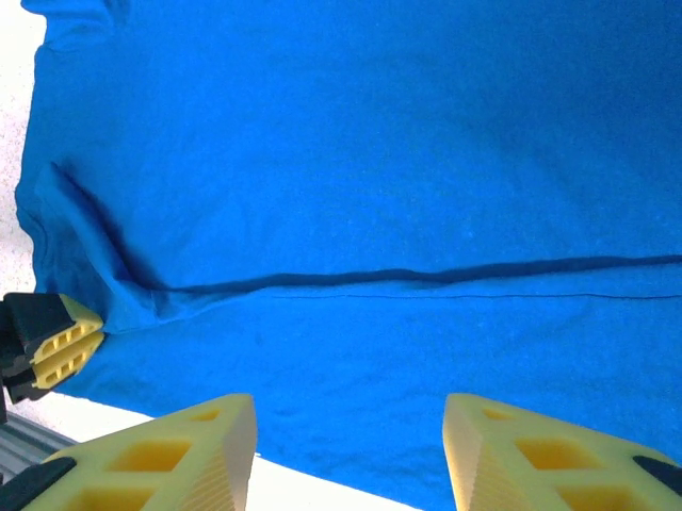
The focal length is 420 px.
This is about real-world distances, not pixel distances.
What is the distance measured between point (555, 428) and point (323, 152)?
0.200m

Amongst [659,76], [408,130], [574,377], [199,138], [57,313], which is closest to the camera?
[659,76]

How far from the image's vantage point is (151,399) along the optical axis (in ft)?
1.170

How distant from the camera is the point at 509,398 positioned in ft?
0.674

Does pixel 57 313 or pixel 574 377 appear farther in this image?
pixel 57 313

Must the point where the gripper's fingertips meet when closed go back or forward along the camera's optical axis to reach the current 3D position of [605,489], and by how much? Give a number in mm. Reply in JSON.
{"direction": "back", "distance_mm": 36}

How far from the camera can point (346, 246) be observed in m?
0.243

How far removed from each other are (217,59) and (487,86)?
183 mm

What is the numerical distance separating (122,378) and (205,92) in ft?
0.865

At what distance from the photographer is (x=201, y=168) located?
0.294 meters

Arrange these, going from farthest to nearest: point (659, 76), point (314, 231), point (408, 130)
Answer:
point (314, 231)
point (408, 130)
point (659, 76)

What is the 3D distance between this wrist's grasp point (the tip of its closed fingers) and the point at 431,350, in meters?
0.139

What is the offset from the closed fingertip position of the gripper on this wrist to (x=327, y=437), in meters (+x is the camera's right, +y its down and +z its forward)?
(-0.011, 0.079, 0.172)

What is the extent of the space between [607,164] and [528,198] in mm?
34

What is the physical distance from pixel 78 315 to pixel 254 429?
1.003 feet

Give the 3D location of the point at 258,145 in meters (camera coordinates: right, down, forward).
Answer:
(-0.054, -0.073, 0.266)

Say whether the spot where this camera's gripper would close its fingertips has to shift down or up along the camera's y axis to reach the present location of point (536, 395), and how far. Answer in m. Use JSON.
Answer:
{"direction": "down", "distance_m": 0.031}

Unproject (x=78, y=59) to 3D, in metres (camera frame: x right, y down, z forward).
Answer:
(-0.237, -0.180, 0.370)

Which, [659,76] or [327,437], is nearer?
[659,76]

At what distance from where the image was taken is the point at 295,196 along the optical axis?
0.255 meters

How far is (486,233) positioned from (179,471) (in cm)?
17.7

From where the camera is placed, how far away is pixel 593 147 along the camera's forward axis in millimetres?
177

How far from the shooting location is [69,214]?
0.375 m

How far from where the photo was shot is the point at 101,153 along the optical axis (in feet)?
1.179

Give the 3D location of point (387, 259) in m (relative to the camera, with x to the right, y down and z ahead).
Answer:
(0.025, 0.000, 0.231)

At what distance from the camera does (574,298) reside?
187 mm

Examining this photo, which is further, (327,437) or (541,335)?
(327,437)
